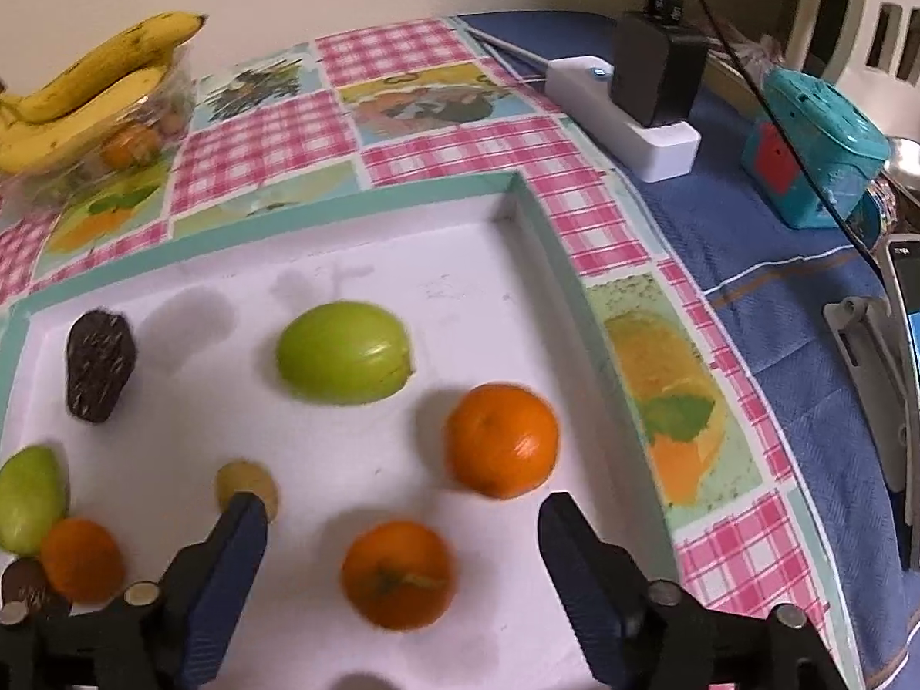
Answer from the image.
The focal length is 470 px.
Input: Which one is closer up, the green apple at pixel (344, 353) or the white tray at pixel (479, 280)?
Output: The green apple.
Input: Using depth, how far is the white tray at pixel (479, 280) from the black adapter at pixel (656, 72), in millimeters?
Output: 160 millimeters.
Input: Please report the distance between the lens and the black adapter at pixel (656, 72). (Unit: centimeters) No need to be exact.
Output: 19 centimeters.
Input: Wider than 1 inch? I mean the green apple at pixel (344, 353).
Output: Yes.
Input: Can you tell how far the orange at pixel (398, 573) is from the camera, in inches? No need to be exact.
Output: 5 inches.
